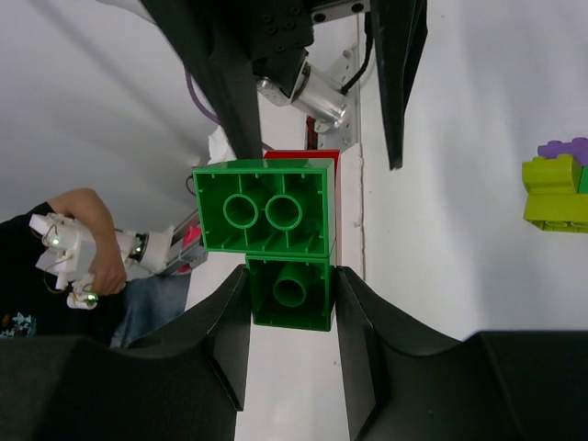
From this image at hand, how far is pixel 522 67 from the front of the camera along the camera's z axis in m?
0.331

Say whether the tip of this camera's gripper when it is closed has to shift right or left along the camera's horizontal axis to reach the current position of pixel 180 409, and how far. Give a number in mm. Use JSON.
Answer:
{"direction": "left", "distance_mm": 17}

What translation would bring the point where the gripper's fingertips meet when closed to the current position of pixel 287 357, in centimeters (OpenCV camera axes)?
(-1.6, 15.7, 33.7)

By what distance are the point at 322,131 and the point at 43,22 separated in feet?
2.885

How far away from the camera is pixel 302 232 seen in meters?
0.135

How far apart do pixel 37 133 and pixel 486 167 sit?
142.8 cm

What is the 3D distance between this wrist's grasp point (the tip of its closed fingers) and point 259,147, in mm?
78

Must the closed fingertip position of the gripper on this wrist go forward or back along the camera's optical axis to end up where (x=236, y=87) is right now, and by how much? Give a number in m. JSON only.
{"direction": "forward", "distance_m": 0.023}

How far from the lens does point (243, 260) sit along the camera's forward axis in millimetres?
692

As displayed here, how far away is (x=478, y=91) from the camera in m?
0.364

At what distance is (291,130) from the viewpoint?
691mm

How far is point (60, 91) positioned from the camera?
1107 millimetres

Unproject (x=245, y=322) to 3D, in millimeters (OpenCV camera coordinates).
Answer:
(-18, 33, 121)

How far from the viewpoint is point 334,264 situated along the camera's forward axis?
0.475 ft

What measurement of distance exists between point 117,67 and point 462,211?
1.103 meters

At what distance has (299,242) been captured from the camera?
132mm

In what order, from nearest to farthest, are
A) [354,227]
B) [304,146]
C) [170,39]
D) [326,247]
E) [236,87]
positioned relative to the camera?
1. [326,247]
2. [170,39]
3. [236,87]
4. [354,227]
5. [304,146]

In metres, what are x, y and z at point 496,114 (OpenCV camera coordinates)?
(0.185, -0.105, 0.339)

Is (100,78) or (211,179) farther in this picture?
(100,78)

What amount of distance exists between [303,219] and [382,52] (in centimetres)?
7.2

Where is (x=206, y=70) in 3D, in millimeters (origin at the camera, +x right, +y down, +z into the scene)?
(-41, -67, 155)

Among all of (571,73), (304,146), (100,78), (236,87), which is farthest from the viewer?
(100,78)

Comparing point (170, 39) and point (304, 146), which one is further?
point (304, 146)

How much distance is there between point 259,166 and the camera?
0.122 metres

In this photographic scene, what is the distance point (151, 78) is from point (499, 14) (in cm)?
101.8

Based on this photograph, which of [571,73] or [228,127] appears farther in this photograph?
[571,73]
